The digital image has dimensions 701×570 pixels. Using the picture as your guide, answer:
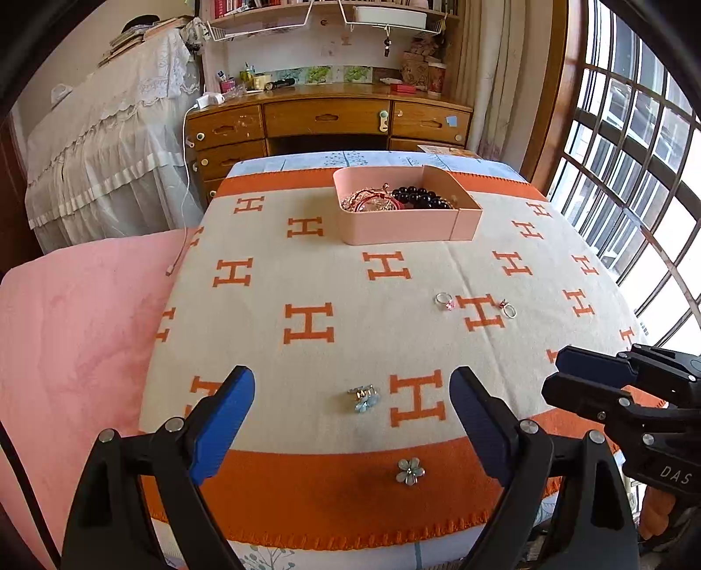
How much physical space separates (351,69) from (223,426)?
5.308ft

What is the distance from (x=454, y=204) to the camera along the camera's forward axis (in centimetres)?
35.4

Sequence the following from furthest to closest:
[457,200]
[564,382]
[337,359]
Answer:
1. [457,200]
2. [337,359]
3. [564,382]

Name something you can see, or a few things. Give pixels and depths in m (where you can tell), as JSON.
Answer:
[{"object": "flower clip", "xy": [410, 471], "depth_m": 0.157}, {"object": "black bead bracelet", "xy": [418, 197]}, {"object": "blanket", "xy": [306, 245], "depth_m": 0.317}, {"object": "pink tray", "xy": [405, 226], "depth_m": 0.303}, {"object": "pale blue brooch", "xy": [364, 398], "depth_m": 0.191}]

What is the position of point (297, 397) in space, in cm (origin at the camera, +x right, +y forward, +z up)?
(-4.1, 20.3, -8.0)

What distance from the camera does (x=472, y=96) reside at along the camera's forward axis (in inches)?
31.11

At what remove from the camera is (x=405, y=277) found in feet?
0.93

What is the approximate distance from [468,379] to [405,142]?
109.6 centimetres

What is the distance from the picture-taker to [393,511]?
0.14m

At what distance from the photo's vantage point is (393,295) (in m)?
0.27

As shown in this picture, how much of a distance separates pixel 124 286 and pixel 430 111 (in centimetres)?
114.6

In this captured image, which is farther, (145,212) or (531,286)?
(145,212)

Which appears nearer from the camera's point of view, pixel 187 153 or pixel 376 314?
pixel 376 314

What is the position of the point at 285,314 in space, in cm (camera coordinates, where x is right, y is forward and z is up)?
(-6.1, 25.3, -1.6)

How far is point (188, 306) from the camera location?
257mm

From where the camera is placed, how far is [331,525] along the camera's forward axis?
13.8cm

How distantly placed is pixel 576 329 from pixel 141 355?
2.091 ft

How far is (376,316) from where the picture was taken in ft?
0.83
